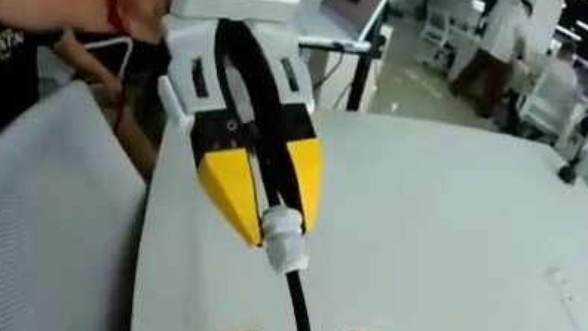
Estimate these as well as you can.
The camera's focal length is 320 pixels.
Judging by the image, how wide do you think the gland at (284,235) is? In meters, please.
Best guess: 0.018 m.

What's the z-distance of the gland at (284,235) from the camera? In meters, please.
Roughly 0.133 m from the viewpoint.

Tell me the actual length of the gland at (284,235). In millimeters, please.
Estimated 30 mm.

